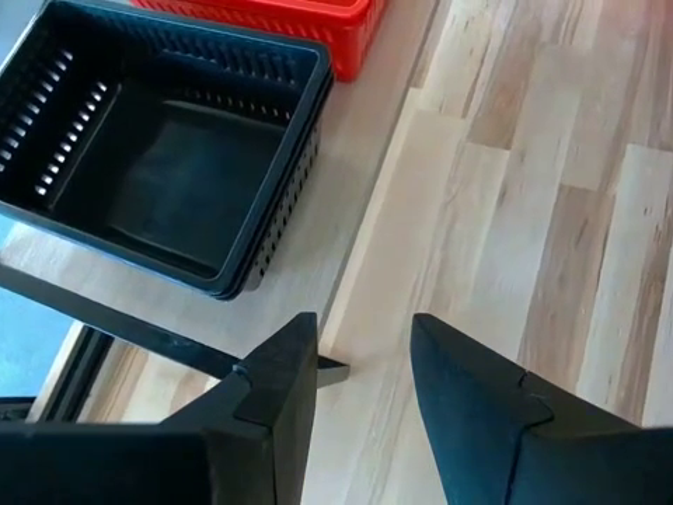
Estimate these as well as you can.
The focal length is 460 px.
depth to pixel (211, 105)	258 millimeters
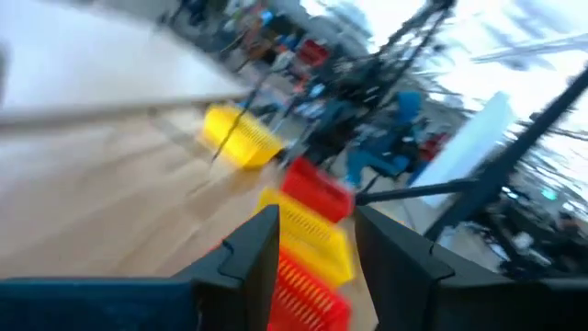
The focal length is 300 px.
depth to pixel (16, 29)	217 millimeters
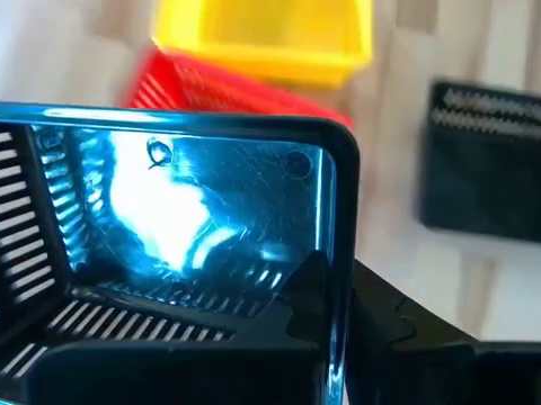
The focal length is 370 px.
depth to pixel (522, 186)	297 millimeters
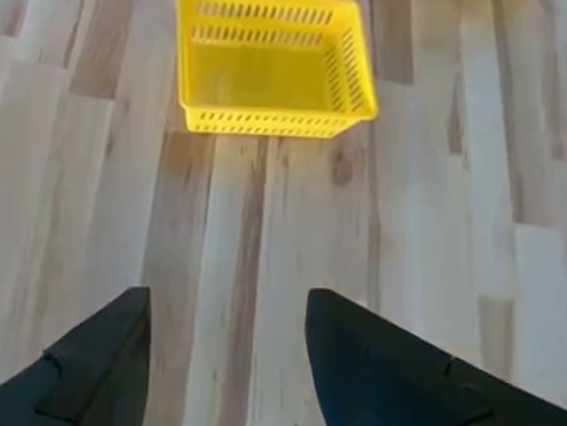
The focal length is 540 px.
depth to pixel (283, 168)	457 millimeters
